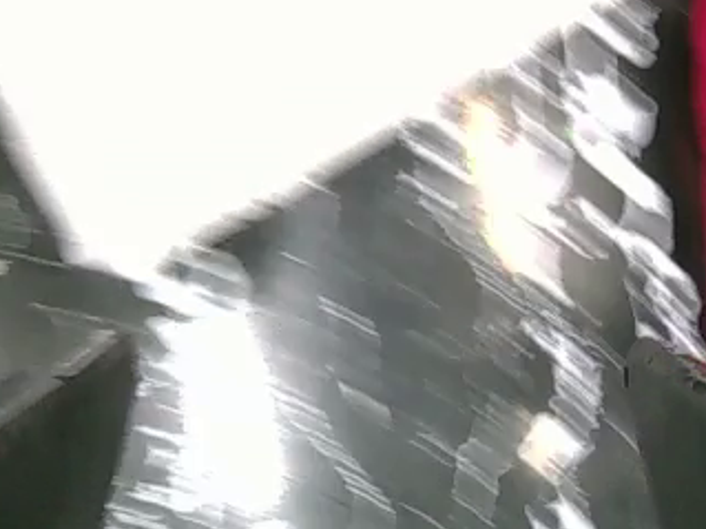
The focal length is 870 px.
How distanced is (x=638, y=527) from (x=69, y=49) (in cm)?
28.1

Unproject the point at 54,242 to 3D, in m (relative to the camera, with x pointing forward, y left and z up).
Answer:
(0.267, 0.091, 0.007)

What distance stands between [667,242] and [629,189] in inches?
1.12

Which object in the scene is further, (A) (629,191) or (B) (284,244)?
(A) (629,191)

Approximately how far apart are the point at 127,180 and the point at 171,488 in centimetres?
10.2

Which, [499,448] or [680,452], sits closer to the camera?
[680,452]

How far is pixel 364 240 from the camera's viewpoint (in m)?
0.30

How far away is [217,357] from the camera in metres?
0.29

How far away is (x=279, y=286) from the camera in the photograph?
0.29 meters

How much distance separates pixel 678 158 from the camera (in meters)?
0.34

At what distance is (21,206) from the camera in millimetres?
263

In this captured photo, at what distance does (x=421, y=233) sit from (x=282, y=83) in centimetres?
7.2

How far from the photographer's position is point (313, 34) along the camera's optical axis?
0.27m

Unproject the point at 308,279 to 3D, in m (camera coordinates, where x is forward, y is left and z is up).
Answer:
(0.294, 0.015, -0.005)

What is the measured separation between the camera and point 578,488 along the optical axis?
0.34 meters

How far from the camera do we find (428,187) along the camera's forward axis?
303mm

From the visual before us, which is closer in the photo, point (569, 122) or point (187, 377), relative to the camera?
point (187, 377)

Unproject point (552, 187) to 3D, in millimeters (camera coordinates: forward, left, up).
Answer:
(319, -75, 29)

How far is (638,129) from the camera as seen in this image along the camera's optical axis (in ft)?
1.08

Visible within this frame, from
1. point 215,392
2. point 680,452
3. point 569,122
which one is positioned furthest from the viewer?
point 569,122

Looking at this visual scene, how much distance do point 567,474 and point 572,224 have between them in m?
0.10

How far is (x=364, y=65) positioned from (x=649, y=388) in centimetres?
16.6

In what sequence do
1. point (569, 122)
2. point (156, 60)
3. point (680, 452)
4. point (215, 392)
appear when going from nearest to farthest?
point (680, 452) < point (156, 60) < point (215, 392) < point (569, 122)
